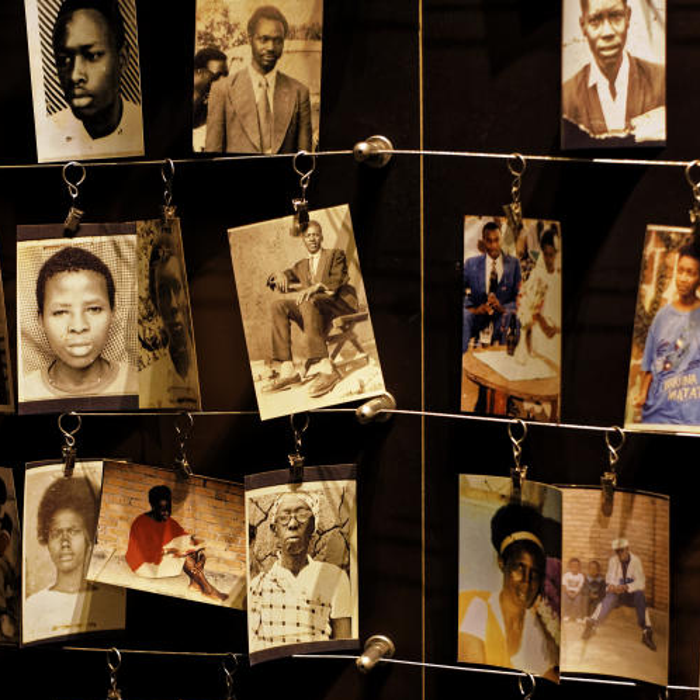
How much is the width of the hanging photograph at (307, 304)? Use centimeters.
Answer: ~9.5 centimeters
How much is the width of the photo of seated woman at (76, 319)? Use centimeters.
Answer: ~9.0 centimeters
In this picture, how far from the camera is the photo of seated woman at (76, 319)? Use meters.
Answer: ~1.412 meters
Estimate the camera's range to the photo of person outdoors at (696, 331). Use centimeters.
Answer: ~133.5 centimeters
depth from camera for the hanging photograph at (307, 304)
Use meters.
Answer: ~1.379 meters
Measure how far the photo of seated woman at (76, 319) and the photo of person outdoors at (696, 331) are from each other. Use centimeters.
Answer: ~46.8 centimeters
